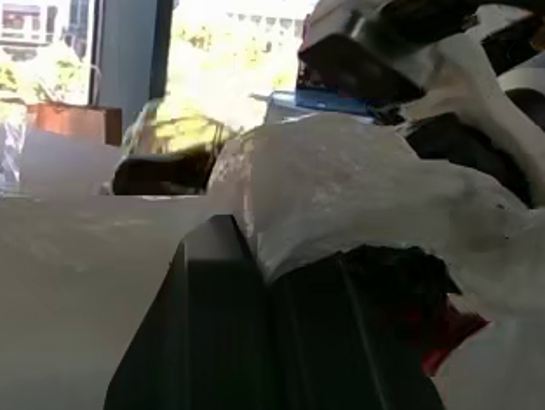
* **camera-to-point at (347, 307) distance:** 72 millimetres
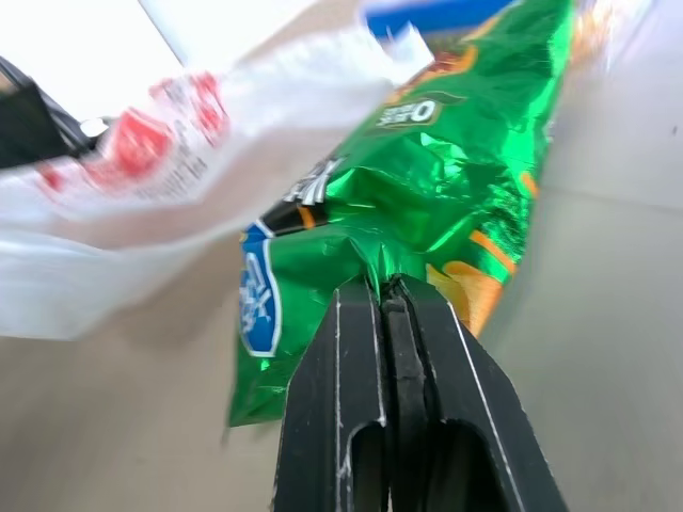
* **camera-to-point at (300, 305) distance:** 117 millimetres
